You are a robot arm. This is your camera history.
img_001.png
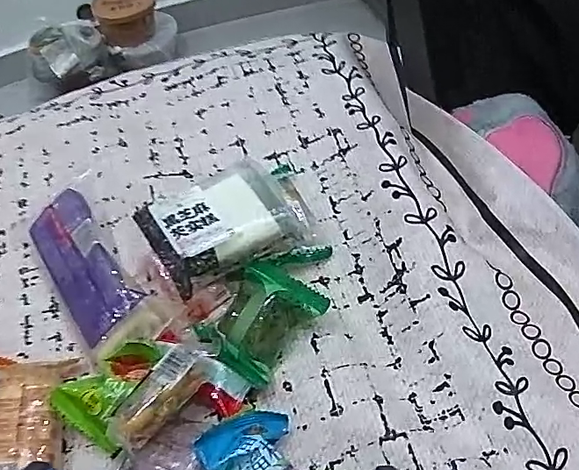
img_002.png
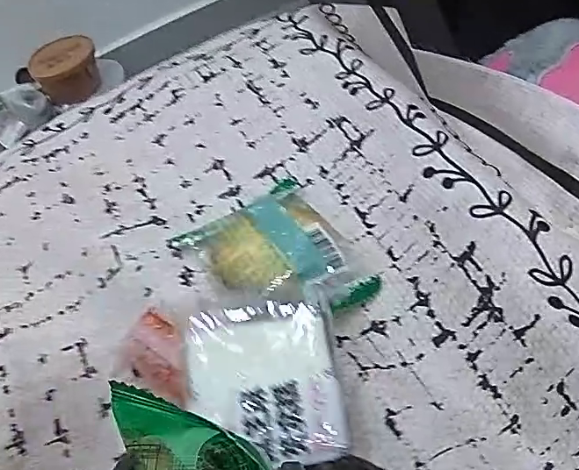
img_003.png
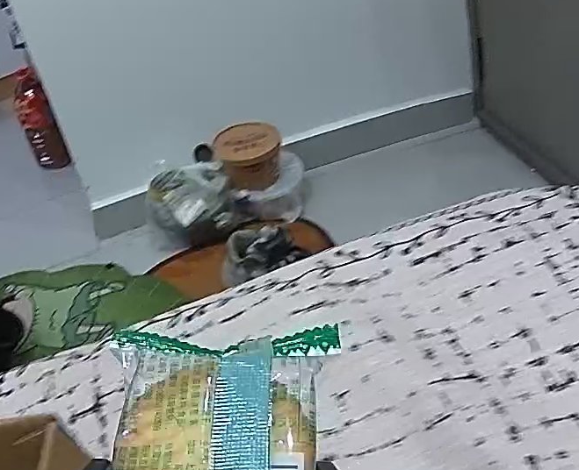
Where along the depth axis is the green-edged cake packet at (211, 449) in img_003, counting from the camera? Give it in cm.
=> About 13.0cm.
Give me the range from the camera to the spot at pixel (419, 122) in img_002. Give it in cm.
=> About 29.0cm.
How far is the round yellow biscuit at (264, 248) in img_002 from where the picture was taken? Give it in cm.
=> About 26.4cm.
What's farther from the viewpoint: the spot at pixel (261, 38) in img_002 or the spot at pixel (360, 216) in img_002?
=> The spot at pixel (261, 38) in img_002.
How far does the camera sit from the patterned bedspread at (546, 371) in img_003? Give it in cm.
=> About 34.0cm.
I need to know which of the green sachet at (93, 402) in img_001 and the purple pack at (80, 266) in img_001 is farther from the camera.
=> The purple pack.
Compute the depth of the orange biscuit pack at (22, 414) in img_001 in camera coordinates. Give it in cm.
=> About 29.7cm.
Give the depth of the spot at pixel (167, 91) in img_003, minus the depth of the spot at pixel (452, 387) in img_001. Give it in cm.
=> 101.0cm.
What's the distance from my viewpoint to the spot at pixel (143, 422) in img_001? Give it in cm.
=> About 28.5cm.
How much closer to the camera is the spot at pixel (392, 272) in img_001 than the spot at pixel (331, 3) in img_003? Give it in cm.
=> 95.3cm.
